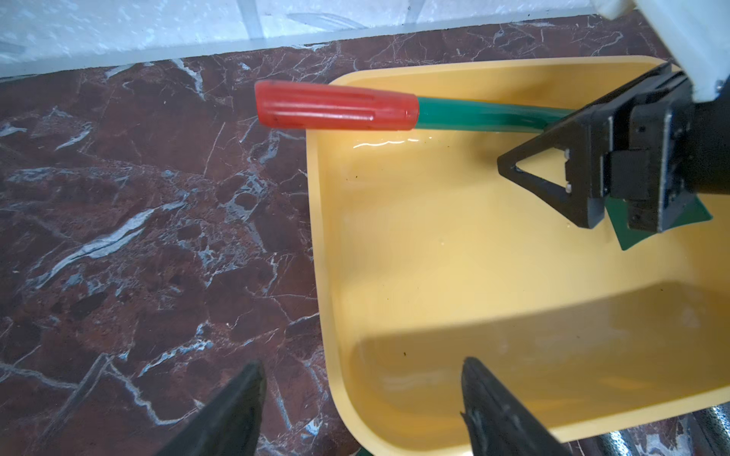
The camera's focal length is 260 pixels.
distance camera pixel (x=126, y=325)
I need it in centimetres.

It's 20.5 centimetres away.

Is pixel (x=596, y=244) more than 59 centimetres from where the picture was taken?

no

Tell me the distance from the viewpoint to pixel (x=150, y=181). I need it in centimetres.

About 24.1 centimetres.

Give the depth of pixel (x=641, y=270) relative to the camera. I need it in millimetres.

Somewhere near 248 millimetres.

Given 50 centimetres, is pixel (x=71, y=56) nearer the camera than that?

yes

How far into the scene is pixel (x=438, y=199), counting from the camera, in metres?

Maybe 0.249 metres.

